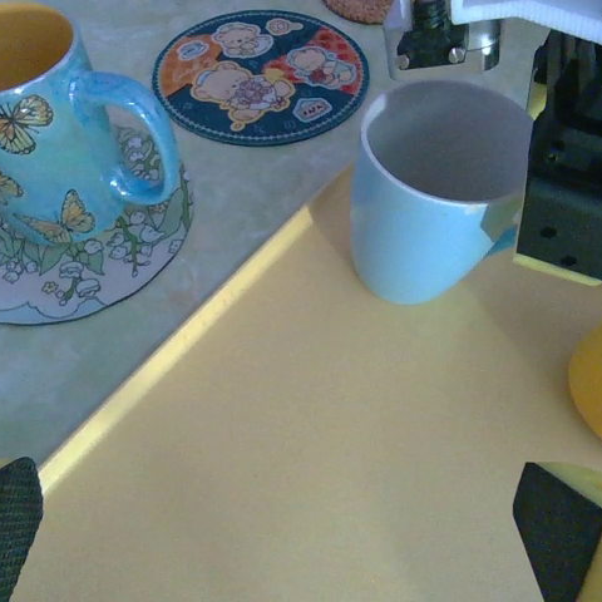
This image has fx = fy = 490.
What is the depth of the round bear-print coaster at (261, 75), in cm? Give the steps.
Actual size ≈ 18.1 cm
Opposite edges: (152, 78), (368, 78)
Size in pixels = 368 - 152 = 216 px
Depth = focal length · actual size / size in pixels = 490 · 18.1 / 216 = 41.1 cm
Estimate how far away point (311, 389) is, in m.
0.27
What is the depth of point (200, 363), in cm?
27.6
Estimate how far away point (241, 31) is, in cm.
44.5
